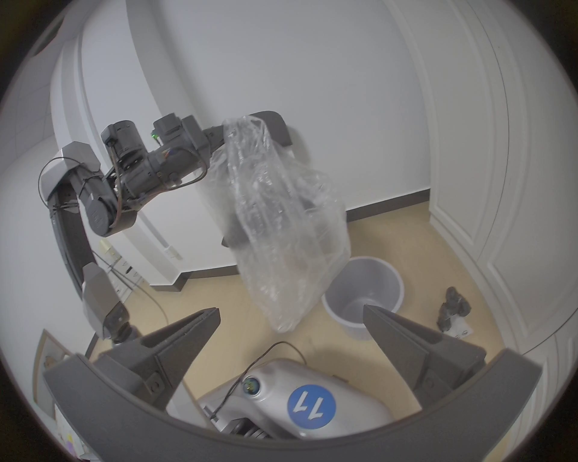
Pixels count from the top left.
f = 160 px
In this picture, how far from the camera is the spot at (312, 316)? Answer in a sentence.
I'd say 61.3 cm.
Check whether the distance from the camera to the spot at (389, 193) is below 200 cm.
Yes.
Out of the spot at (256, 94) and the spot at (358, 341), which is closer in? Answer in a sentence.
The closer one is the spot at (358, 341).
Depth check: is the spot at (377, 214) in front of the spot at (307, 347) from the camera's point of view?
No.
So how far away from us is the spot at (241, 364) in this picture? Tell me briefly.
Estimated at 52.9 cm.
